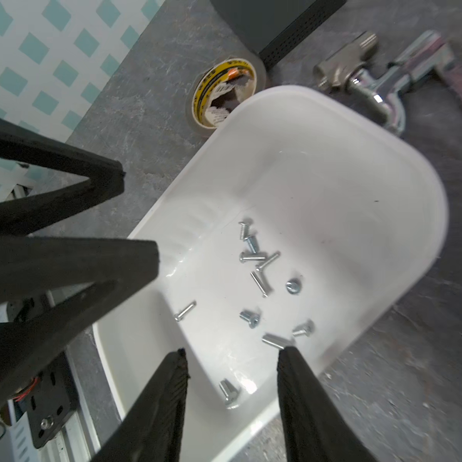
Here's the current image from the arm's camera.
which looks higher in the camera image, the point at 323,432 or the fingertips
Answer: the fingertips
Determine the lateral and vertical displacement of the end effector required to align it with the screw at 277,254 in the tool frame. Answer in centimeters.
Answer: right by 3.8cm, then down by 3.6cm
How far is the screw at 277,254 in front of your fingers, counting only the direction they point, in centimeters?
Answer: 13.0cm
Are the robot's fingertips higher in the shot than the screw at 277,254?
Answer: no
